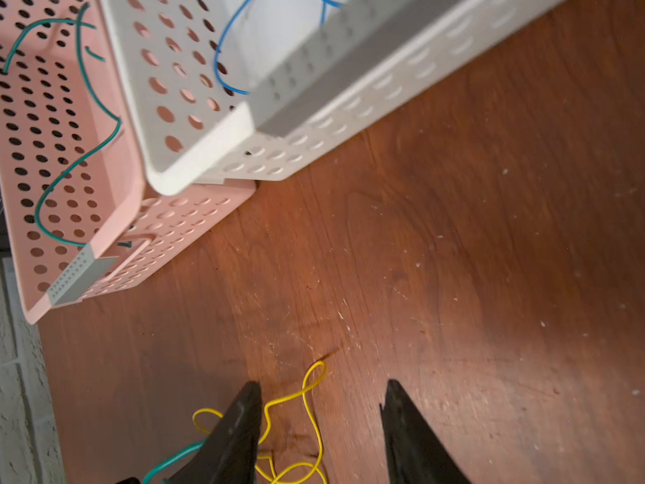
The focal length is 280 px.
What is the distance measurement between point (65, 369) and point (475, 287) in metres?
0.562

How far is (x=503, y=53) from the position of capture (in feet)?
0.388

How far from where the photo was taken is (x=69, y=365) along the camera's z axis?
1.351ft

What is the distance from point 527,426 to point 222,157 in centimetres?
16.6

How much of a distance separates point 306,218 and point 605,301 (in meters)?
0.142

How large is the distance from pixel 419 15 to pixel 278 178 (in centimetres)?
11.8

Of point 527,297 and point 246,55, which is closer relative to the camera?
point 527,297

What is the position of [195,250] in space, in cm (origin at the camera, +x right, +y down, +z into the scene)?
(-10.6, 0.7, 23.4)

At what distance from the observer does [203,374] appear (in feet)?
0.787

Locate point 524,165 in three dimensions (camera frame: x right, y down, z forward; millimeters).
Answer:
(86, -30, 118)

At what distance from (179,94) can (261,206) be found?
0.250ft

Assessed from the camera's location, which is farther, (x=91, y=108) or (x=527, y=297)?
(x=91, y=108)

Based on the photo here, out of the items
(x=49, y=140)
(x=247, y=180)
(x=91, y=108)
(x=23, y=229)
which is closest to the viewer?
(x=247, y=180)

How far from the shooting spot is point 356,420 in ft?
0.549

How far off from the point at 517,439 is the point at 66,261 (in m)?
0.347

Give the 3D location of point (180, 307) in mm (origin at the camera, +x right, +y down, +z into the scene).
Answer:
(-127, 55, 251)

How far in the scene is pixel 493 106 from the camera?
4.79 inches

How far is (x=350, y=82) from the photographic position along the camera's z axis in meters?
0.081

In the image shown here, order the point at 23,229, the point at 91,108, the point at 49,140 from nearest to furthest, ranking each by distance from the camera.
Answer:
1. the point at 23,229
2. the point at 49,140
3. the point at 91,108

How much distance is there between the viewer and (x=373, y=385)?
0.160 meters

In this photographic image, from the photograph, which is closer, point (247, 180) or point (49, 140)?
point (247, 180)

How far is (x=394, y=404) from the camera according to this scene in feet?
0.279

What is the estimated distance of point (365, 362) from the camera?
0.162 metres
